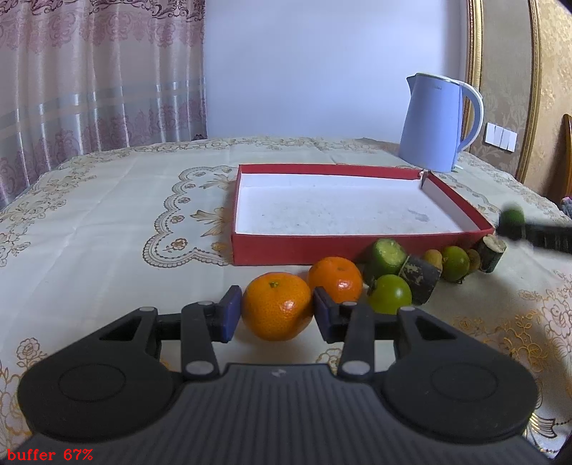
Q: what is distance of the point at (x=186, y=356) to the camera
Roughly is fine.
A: Roughly 7 centimeters
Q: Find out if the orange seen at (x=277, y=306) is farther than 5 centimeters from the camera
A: Yes
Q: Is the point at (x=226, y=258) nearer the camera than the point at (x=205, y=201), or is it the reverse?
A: The point at (x=226, y=258)
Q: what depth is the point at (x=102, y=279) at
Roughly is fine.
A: Roughly 21 centimeters
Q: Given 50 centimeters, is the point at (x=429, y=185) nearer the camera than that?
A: Yes
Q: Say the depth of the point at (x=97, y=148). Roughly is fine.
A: Roughly 79 centimeters
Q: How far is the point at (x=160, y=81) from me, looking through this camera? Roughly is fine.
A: Roughly 98 centimeters
